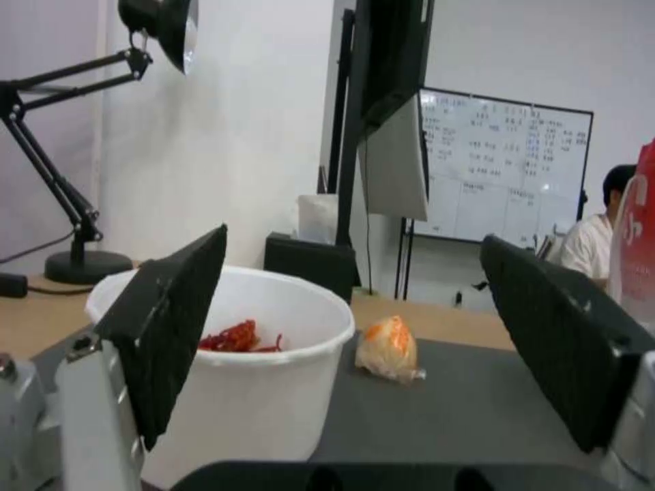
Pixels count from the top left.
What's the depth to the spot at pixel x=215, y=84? 81.9 cm
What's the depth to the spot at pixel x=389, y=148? 191.7 cm
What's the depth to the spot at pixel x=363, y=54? 94.3 cm
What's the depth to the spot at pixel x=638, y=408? 7.3 cm
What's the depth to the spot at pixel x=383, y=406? 38.4 cm
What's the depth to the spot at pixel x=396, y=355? 43.8 cm
